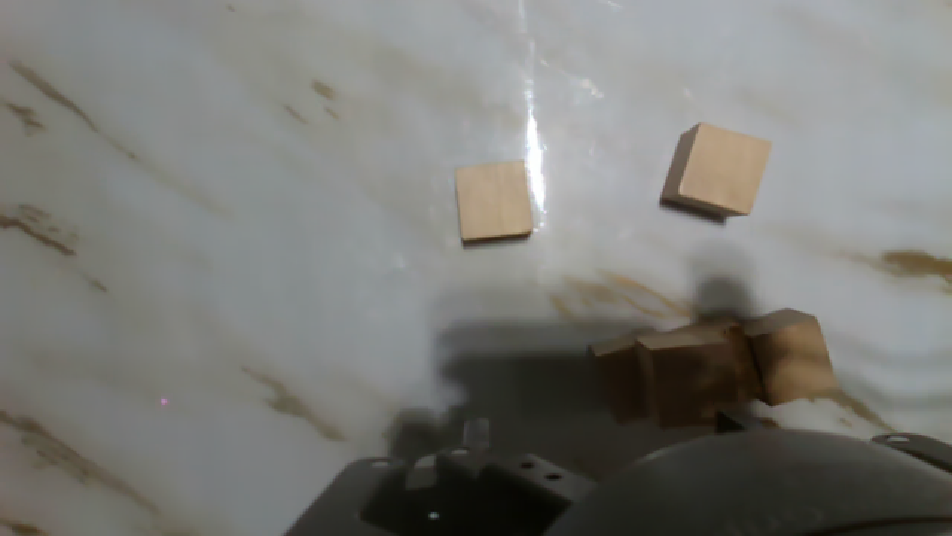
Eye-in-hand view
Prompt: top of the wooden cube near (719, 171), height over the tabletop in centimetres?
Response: 3.1 cm.

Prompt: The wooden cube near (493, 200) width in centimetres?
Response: 2.9 cm.

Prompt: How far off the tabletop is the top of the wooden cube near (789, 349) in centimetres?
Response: 3.2 cm.

